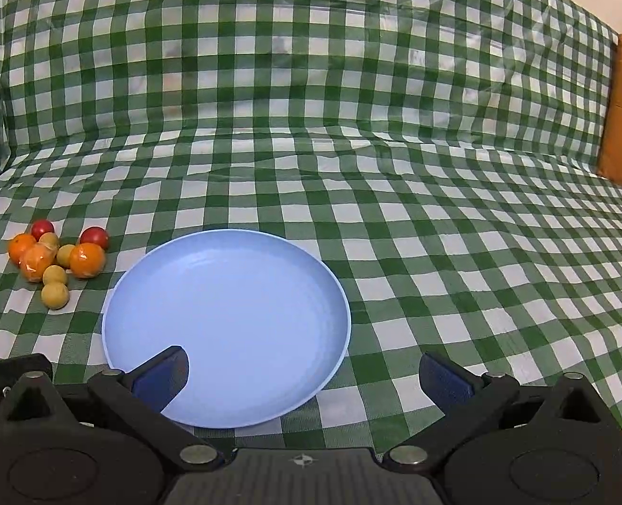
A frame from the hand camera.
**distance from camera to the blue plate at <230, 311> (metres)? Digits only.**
0.299

